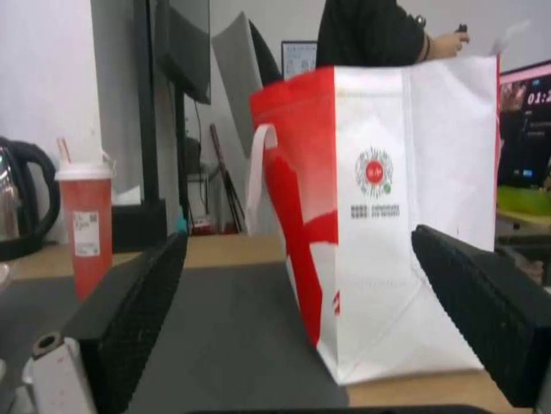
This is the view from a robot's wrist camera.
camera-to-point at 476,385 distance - 32 centimetres.
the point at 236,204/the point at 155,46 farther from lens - The point at 236,204.
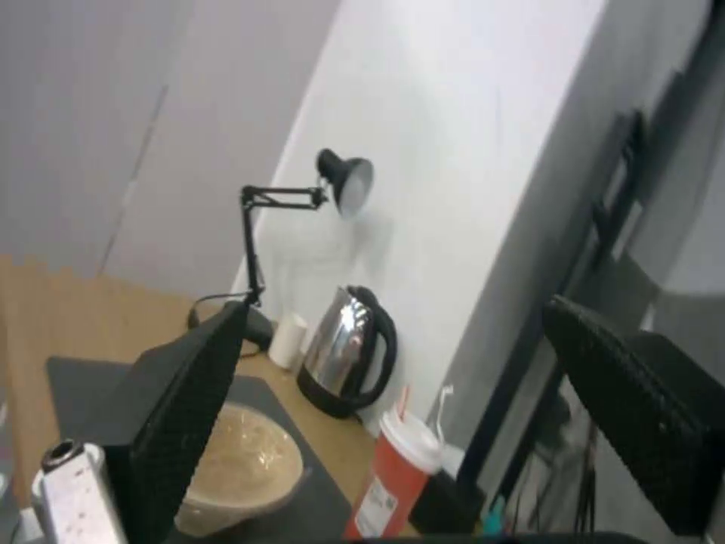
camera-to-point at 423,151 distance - 96 centimetres.
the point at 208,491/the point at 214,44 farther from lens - The point at 214,44.
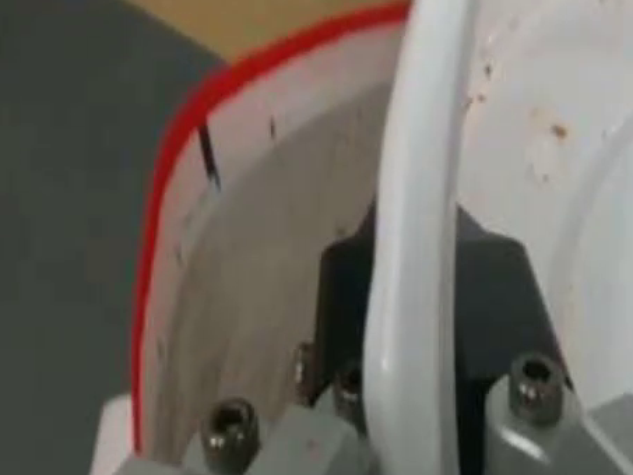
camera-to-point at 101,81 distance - 49 centimetres.
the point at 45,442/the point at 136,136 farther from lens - The point at 136,136.
